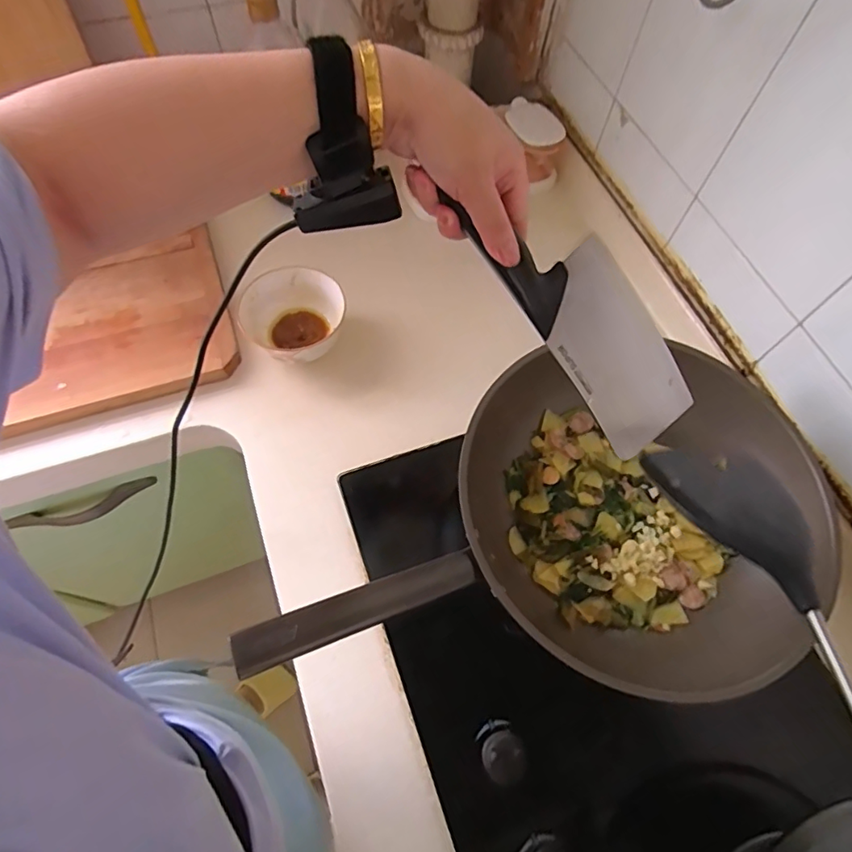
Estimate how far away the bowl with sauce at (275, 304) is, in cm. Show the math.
Edge pixels: (237, 312), (345, 312)
Physical size ≈ 13.7 cm
Size in pixels = 345 - 237 = 108 px
Focal length ≈ 520 px
Distance from the camera = focal length * physical size / size in pixels = 520 * 13.7 / 108 = 66.0 cm
